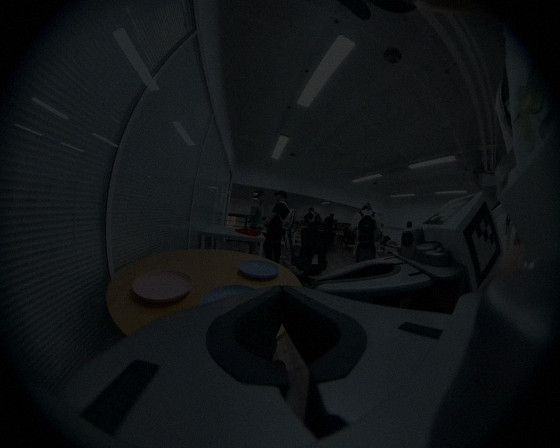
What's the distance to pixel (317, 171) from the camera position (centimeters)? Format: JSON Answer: {"answer_cm": 581}
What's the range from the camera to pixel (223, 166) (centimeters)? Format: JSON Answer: {"answer_cm": 294}
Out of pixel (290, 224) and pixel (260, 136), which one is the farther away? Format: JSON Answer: {"answer": "pixel (260, 136)"}
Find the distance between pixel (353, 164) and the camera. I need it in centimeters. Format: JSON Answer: {"answer_cm": 522}
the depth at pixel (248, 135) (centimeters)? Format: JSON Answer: {"answer_cm": 410}
